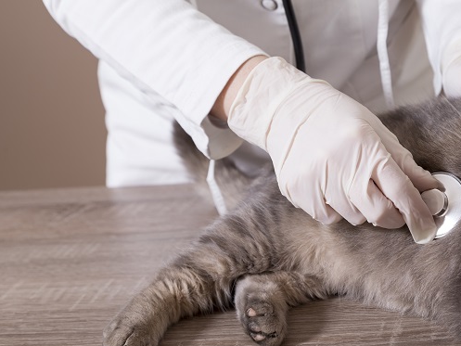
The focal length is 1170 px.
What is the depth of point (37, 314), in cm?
85.8
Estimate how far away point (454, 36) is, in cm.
100.2
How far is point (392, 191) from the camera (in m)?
0.81
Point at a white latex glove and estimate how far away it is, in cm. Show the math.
Location: (330, 151)
Opposite edges: (243, 83), (434, 233)
Span in the image = √((434 − 243)² + (233 − 83)²) = 243 px
Actual span ≈ 17.5 cm
Depth = focal length × actual span / span in the image = 1170 × 17.5 / 243 = 84.3 cm
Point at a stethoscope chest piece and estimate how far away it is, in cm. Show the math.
Location: (446, 202)
Opposite edges: (442, 236), (449, 173)
Span in the image = √((449 − 442)² + (236 − 173)²) = 63 px
Actual span ≈ 4.5 cm
Depth = focal length × actual span / span in the image = 1170 × 4.5 / 63 = 83.6 cm
